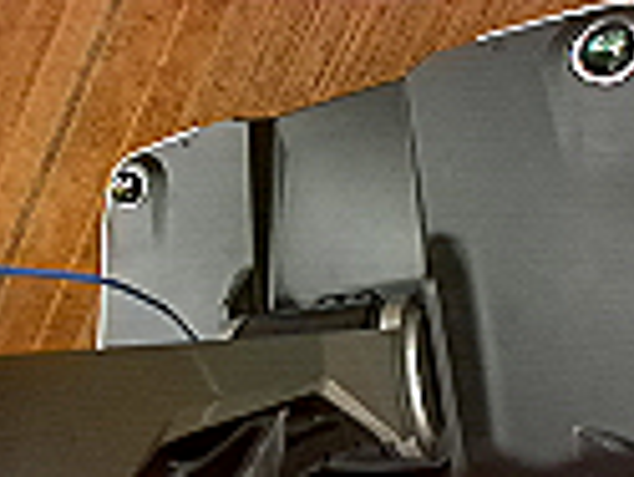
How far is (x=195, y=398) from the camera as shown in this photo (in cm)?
18.1

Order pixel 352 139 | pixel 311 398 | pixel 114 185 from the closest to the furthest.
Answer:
pixel 311 398 → pixel 352 139 → pixel 114 185

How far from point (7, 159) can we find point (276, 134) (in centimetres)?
88.5

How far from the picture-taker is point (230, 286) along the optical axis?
0.506 meters

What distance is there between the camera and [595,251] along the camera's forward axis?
347 mm

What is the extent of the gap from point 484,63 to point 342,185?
0.610 feet

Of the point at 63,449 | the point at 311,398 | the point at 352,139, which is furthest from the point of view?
the point at 352,139

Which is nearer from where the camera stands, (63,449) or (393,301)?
(63,449)

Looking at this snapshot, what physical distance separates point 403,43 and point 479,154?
1.321ft

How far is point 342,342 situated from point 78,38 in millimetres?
1038

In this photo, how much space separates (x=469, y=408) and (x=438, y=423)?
3.6cm

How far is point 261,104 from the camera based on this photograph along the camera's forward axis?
2.718 feet

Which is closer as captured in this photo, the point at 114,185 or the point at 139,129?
the point at 114,185

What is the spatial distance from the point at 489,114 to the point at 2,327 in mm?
1167

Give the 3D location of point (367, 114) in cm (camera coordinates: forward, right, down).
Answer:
(50.4, 5.7, -13.8)

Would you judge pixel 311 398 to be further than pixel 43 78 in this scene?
No

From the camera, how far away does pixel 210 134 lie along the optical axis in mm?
560

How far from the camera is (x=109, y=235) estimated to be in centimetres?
60.4

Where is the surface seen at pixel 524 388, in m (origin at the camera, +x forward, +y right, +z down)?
(0.346, 0.163, 0.118)

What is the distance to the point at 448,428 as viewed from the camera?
344 millimetres

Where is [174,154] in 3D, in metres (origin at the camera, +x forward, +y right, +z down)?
(0.577, -0.171, -0.102)

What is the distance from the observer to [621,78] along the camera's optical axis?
0.351 meters

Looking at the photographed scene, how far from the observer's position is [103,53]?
1011mm
